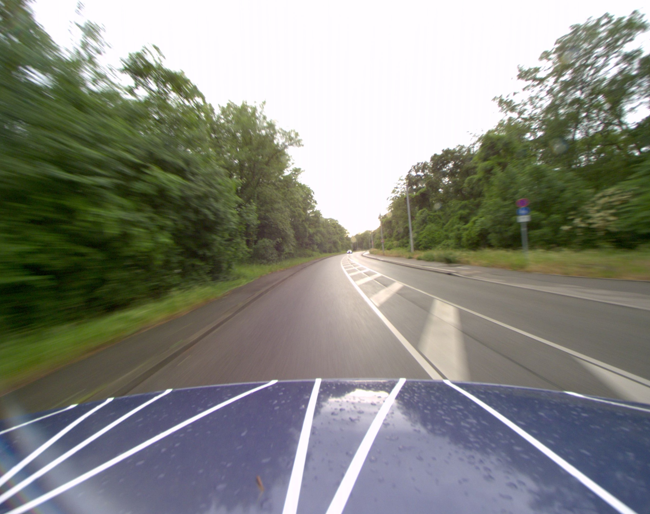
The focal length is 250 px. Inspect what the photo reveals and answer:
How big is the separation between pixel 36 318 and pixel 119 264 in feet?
5.78

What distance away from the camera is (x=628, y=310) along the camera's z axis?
5907 mm

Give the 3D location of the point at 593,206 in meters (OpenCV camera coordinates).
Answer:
(15.96, -3.03, 15.17)

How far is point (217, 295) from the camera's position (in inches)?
346

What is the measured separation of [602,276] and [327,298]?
10.3 meters

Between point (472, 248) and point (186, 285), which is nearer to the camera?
point (186, 285)

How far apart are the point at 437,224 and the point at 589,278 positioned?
27020mm

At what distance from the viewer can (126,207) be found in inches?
252

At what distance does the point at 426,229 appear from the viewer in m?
33.0

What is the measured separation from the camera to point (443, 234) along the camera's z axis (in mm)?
31714

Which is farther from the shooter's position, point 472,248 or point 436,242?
point 436,242

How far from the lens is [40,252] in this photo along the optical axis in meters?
4.88

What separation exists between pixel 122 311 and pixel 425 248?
31.5m

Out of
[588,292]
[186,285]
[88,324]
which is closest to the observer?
[88,324]

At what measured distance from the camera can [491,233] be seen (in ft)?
69.6

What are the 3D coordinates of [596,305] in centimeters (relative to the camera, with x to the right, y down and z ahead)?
(674, 121, 636)

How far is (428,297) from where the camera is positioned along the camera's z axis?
8.57 meters

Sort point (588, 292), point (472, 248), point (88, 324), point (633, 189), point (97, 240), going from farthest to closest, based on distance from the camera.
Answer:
point (472, 248) > point (633, 189) > point (588, 292) > point (88, 324) > point (97, 240)

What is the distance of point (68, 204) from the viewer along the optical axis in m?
5.14

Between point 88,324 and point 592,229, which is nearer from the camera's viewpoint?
point 88,324

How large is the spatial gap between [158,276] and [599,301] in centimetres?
1302

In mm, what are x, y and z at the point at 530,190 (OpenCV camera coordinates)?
(13633, -4381, 16797)

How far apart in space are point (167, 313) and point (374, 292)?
22.5ft
